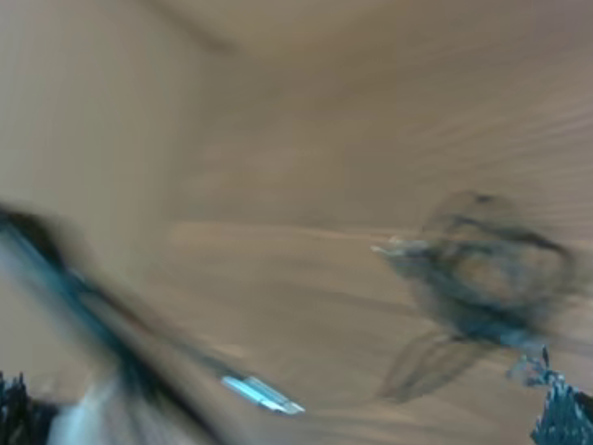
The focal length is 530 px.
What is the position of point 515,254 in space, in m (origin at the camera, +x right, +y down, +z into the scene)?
(0.176, 0.025, 0.425)

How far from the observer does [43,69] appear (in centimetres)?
88.9

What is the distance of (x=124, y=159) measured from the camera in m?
0.992

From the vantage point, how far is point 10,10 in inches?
33.41

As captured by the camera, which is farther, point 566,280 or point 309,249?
point 309,249

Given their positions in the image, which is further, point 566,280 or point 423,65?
point 423,65

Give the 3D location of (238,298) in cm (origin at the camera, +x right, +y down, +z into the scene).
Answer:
(-8.0, 10.3, 72.0)

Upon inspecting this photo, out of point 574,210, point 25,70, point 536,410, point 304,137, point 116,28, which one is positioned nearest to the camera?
point 536,410

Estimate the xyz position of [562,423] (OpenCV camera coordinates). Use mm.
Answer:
(45, 34, 89)

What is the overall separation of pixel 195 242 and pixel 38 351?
1.116ft

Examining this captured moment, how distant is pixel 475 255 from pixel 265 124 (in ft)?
1.568

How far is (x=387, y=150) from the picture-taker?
59.4 centimetres

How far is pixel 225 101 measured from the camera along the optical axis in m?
1.017

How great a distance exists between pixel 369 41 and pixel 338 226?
268 mm

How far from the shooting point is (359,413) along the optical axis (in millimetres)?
487

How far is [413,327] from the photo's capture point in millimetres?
477

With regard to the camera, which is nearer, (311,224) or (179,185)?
(311,224)

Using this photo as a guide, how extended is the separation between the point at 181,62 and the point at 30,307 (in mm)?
551

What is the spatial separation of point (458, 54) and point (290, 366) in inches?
15.10

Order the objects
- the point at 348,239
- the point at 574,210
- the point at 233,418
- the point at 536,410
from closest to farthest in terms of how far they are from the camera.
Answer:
the point at 536,410, the point at 574,210, the point at 348,239, the point at 233,418

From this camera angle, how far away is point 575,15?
0.463 m

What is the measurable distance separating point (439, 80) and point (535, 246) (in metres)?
0.234

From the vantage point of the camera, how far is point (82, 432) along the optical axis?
91.9 centimetres
